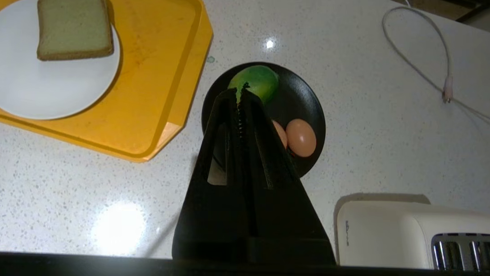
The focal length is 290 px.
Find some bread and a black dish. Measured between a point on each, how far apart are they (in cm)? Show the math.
Bread: at (73, 10), depth ≈ 44.3 cm
Black dish: at (295, 103), depth ≈ 48.1 cm
Difference across the image ≈ 37.8 cm
Depth difference = 48.1 - 44.3 = 3.8 cm
Total distance = √(difference across the image² + depth difference²) = √(37.8² + 3.8²) = 38.0 cm
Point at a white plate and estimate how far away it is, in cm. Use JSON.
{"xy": [43, 90], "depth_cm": 42.8}
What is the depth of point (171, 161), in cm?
44.2
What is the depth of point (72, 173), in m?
0.417
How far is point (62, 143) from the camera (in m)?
0.425
